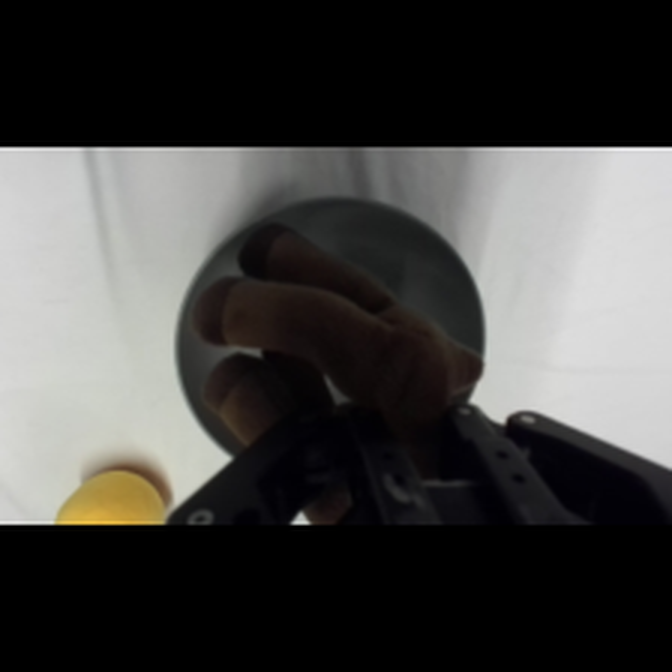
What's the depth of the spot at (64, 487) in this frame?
11.4 inches.
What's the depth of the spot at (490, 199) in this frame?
9.6 inches.
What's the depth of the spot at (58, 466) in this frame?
11.1 inches.
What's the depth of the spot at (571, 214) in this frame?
9.9 inches.
